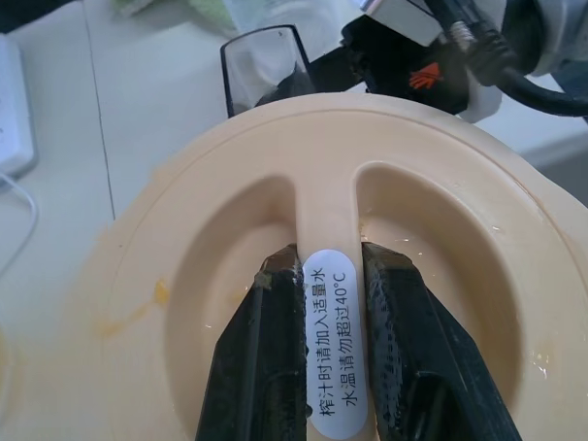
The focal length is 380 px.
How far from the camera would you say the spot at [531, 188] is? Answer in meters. ~0.107 meters
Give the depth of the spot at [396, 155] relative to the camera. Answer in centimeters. ~11.2 centimeters
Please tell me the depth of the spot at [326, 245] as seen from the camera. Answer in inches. ~3.8 inches
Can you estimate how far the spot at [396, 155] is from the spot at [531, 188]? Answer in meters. ~0.039 meters
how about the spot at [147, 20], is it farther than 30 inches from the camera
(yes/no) No
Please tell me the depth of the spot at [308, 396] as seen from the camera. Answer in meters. ~0.082 meters
